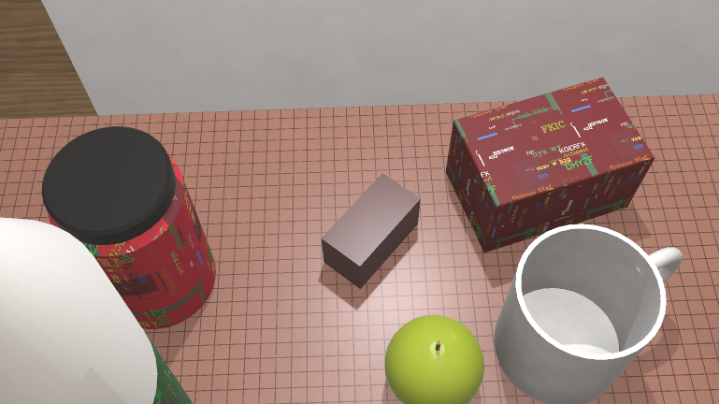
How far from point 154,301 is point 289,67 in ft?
2.147

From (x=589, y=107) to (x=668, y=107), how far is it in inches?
4.63

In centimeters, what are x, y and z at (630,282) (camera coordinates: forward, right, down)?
(48.2, 16.5, 4.9)

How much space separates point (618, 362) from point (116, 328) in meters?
0.275

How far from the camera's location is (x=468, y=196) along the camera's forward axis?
1.815 feet

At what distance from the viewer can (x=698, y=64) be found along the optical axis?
111.9cm

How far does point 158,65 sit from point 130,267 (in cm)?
68.9

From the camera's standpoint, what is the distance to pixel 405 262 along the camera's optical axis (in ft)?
1.820

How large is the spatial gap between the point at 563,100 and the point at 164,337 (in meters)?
0.316

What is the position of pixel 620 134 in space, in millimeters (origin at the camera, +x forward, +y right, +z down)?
(529, 174, -45)

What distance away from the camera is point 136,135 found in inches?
17.63

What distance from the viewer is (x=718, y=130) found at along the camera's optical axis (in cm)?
60.9

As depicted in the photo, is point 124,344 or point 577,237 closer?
point 124,344

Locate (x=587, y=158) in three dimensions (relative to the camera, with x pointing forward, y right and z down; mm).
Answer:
(519, 150, -28)

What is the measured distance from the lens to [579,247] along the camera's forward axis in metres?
0.486

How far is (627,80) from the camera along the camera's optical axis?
3.754 ft

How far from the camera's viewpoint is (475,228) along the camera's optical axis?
56.0 cm

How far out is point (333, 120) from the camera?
2.030 feet

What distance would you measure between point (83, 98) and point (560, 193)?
136.0 centimetres
